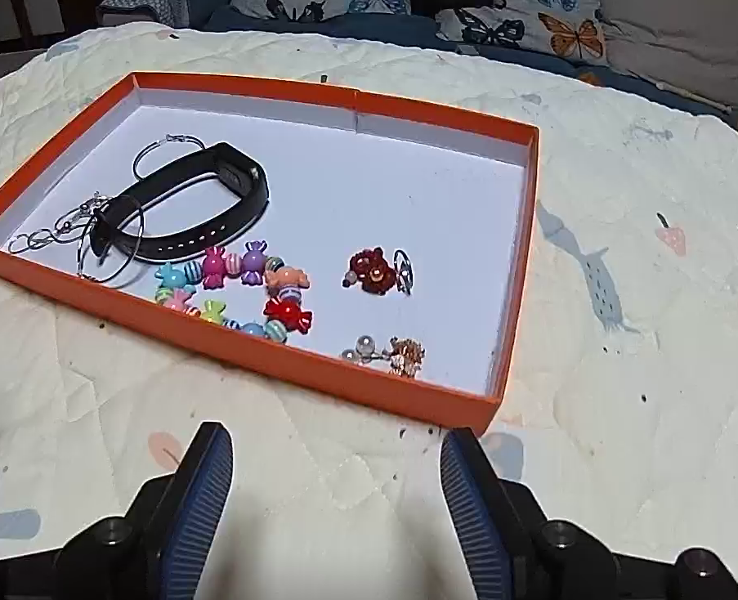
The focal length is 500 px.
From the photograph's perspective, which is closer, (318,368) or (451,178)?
(318,368)

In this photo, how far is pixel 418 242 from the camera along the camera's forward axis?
0.828ft

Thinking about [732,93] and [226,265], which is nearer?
[226,265]

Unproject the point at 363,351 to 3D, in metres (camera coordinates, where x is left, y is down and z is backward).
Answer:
(0.002, 0.022, -0.208)

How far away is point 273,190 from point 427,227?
0.090 meters

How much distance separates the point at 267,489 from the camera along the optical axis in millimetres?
171

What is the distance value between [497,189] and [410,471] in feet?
0.575

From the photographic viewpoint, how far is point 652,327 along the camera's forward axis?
22.8cm

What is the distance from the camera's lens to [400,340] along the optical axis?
0.704ft

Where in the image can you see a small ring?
(401, 271)

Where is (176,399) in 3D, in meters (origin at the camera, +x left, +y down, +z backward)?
(0.079, 0.041, -0.194)

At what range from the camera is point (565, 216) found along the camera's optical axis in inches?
10.96

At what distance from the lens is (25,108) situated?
35.2cm

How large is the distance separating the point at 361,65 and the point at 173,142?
0.175 metres

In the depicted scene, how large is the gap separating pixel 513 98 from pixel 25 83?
0.449 m

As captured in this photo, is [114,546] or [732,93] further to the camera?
[732,93]

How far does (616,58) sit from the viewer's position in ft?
4.412

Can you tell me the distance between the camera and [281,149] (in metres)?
0.303
